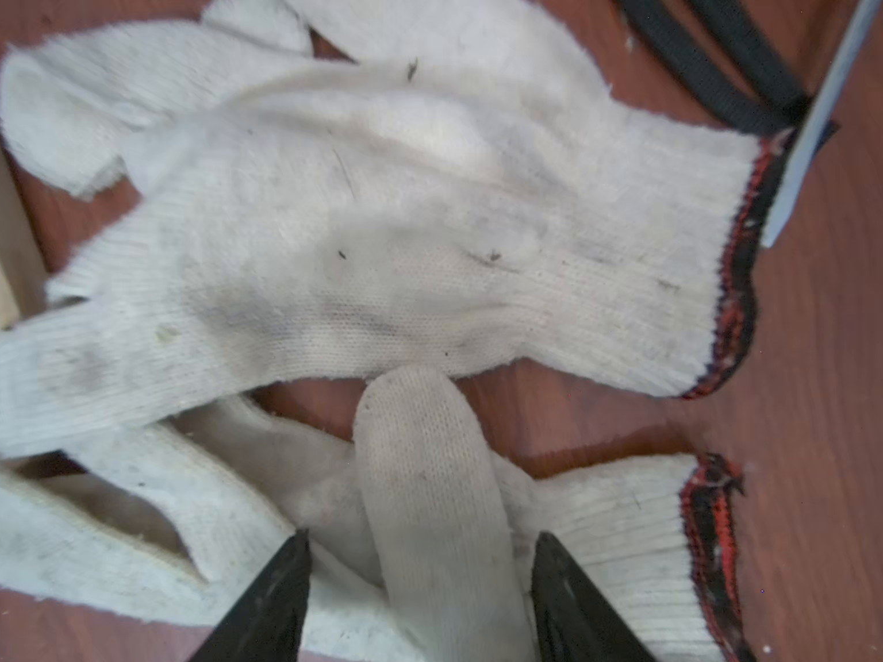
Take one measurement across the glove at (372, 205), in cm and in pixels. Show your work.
Physical size ≈ 15.7 cm
Endpoints: (105, 230), (760, 170)
Size in pixels = √((760 − 105)² + (230 − 170)²) = 658 px
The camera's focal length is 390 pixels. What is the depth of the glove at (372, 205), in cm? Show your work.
Distance = focal length × physical size / size in pixels = 390 × 15.7 / 658 = 9.3 cm
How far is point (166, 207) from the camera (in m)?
0.089
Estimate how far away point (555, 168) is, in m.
0.100
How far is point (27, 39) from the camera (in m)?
0.107
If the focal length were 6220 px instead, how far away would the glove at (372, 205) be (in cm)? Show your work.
Distance = focal length × physical size / size in pixels = 6220 × 15.7 / 658 = 148.4 cm
